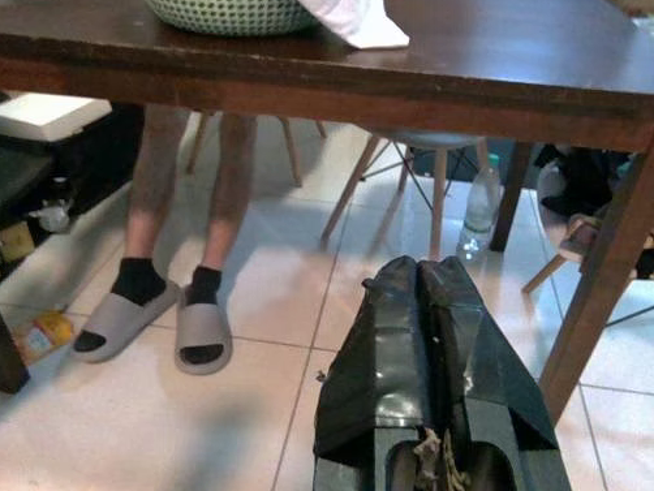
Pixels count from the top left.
1. Find the real distance, not the image one, between the surface at <629, 117> and the surface at <650, 266>. Give it in cm. Tell me briefly.
Estimated: 31.3 centimetres.
2. the camera and the surface at <339, 69> less than 24 centimetres apart? Reply YES or NO.
NO
3. What is the distance between the camera and the surface at <64, 369>? Give it in cm. Tell me briefly.
About 109.6 centimetres.
4. So how far is the surface at <64, 369> from the surface at <639, 95>? Give it in cm. Tell me briefly.
Somewhere around 109.0 centimetres.
5. For my depth test, please say which of the surface at <650, 266> and the surface at <292, 387> is the farther object. Tell me briefly.
The surface at <292, 387>, by depth.
6. Hey, which is nearer the camera, the surface at <262, 448> or the surface at <639, 95>? Tell me briefly.
The surface at <639, 95> is the nearer one.
